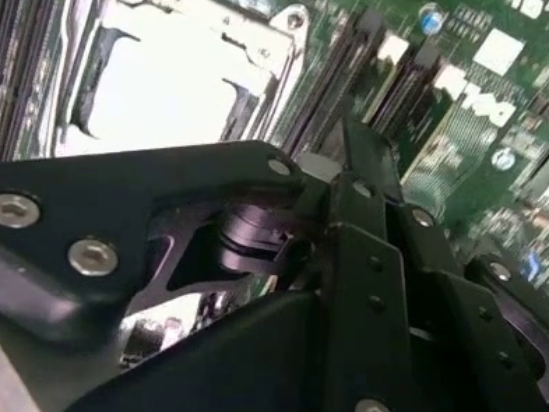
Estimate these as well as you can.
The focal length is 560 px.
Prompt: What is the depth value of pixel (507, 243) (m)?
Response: approximately 0.223 m

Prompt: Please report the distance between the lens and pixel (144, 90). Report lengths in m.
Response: approximately 0.189 m

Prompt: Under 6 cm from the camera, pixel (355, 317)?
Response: no

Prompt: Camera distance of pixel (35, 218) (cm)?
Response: approximately 7.7 cm

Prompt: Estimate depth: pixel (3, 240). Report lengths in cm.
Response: approximately 7.1 cm

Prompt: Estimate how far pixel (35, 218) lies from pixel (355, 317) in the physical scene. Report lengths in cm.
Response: approximately 4.7 cm

